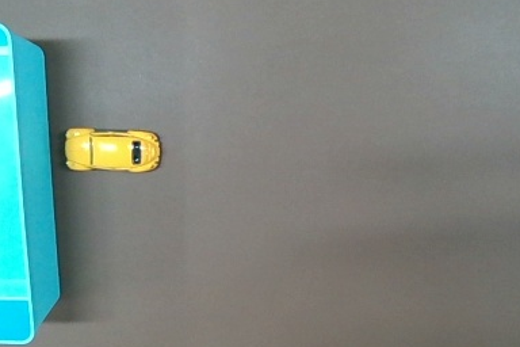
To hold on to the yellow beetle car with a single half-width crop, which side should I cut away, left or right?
right
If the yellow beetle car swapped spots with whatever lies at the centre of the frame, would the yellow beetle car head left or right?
right
